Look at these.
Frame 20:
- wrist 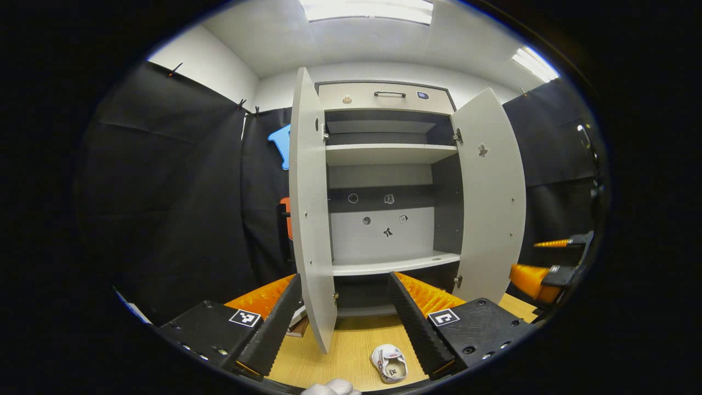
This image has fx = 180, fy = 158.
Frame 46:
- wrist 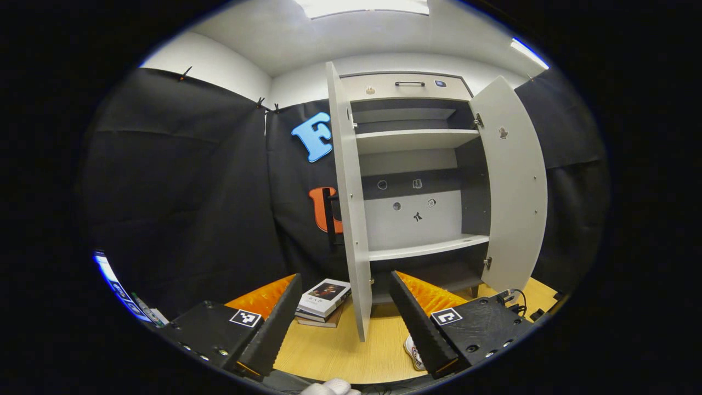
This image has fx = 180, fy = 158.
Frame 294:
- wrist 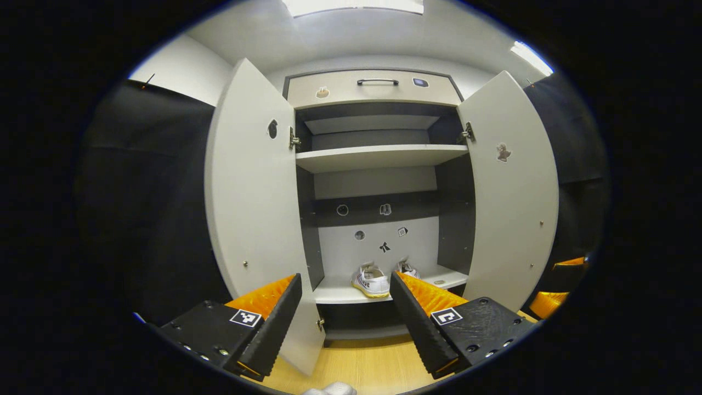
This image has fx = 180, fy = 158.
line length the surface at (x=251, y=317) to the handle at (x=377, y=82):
54.6 centimeters
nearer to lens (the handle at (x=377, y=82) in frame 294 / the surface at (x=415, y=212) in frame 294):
the handle at (x=377, y=82) in frame 294
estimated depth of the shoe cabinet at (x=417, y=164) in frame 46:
70.9 centimeters
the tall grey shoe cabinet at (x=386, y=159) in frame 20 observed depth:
64.5 centimeters
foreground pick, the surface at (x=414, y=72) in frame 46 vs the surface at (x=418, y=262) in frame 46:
the surface at (x=414, y=72) in frame 46
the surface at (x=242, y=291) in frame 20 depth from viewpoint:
73.2 centimeters
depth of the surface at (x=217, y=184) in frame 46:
66.6 centimeters
